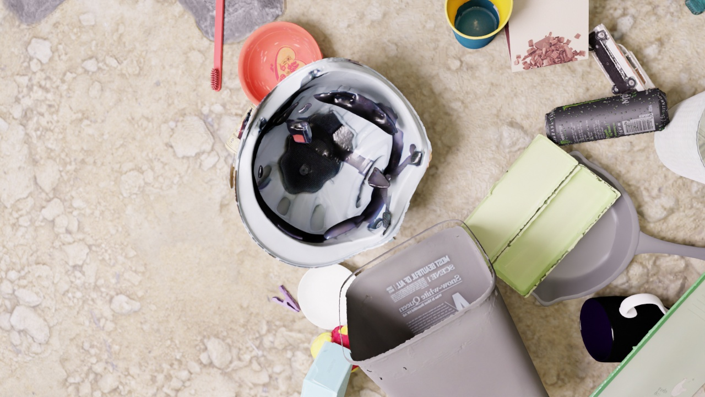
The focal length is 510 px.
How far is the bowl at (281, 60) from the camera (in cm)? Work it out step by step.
Endpoints: (241, 85), (311, 34)
Real size ≈ 12.8 cm
Apparent size = √((311 − 241)² + (85 − 34)²) = 87 px
Depth = focal length × real size / apparent size = 510 × 12.8 / 87 = 75.0 cm
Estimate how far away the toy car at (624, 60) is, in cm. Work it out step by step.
Endpoints: (597, 25), (642, 91)
Real size ≈ 10.4 cm
Apparent size = √((642 − 597)² + (91 − 25)²) = 80 px
Depth = focal length × real size / apparent size = 510 × 10.4 / 80 = 66.3 cm
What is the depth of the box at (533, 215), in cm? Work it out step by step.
Endpoints: (589, 168), (497, 276)
Real size ≈ 19.0 cm
Apparent size = √((589 − 497)² + (276 − 168)²) = 142 px
Depth = focal length × real size / apparent size = 510 × 19.0 / 142 = 68.2 cm
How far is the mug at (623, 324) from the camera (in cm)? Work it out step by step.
Endpoints: (580, 310), (667, 309)
Real size ≈ 11.3 cm
Apparent size = √((667 − 580)² + (310 − 309)²) = 87 px
Depth = focal length × real size / apparent size = 510 × 11.3 / 87 = 66.2 cm
